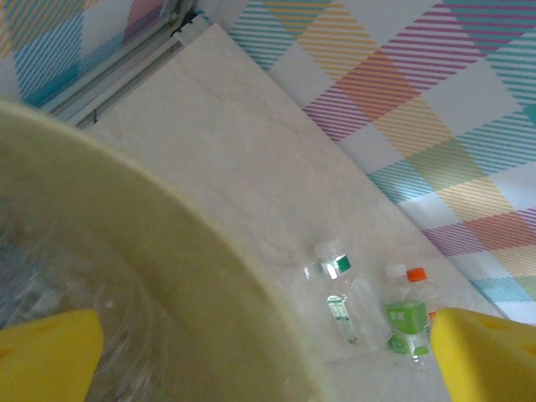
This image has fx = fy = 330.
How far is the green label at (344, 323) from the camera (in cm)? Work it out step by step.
Actual span ≈ 7.3 cm
Endpoints: (332, 296), (353, 343)
Span in pixels = √((353 - 332)² + (343 - 296)²) = 51 px
Depth = focal length × actual span / span in pixels = 330 × 7.3 / 51 = 47.2 cm
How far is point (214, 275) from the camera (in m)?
0.122
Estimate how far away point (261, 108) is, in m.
0.524
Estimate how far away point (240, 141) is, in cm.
48.7
